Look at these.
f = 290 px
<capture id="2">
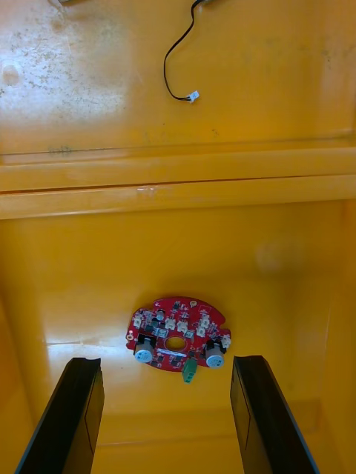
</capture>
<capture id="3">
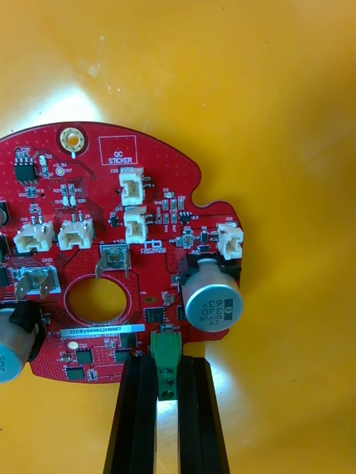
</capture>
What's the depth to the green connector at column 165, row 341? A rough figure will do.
9 cm
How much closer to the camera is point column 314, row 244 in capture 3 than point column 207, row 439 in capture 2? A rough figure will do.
22 cm
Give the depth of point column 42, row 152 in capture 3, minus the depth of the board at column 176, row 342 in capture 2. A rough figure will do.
-19 cm
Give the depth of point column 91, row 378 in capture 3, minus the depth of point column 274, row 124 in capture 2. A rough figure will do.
-12 cm
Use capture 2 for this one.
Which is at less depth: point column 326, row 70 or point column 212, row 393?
Point column 326, row 70
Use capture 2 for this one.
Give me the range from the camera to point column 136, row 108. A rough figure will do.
22 cm
